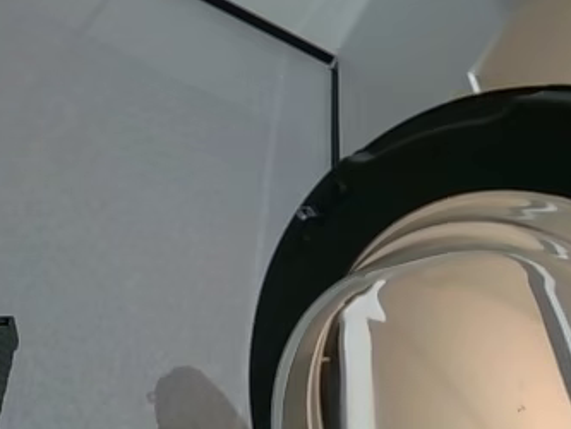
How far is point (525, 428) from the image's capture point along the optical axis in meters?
0.35

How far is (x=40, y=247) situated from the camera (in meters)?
0.84

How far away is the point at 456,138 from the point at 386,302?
10.4cm

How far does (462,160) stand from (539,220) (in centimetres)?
6.1

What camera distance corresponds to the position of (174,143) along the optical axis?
116.9 cm

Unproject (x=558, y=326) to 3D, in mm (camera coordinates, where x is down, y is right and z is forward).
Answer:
(57, 137, 349)

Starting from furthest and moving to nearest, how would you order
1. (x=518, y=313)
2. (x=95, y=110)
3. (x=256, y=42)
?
(x=256, y=42), (x=95, y=110), (x=518, y=313)

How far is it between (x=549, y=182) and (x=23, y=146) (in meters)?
0.79

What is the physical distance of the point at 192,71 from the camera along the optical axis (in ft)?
4.56

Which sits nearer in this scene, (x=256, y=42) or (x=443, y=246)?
(x=443, y=246)

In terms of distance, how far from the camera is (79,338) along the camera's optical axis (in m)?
0.77

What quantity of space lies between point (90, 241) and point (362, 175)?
1.766 ft

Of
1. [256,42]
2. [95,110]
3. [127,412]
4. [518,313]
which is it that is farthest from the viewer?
[256,42]

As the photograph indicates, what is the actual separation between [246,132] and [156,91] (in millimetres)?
187

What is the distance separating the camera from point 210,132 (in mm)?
1251

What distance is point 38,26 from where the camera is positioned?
121.5 cm

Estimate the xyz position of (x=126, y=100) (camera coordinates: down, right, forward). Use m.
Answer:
(-0.199, -0.281, 1.186)

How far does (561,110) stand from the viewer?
1.173ft

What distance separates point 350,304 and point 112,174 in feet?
2.23

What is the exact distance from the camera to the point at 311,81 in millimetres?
1647

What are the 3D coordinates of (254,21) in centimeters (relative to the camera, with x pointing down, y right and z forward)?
(-47.4, -8.0, 171.6)

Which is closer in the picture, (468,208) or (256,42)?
(468,208)
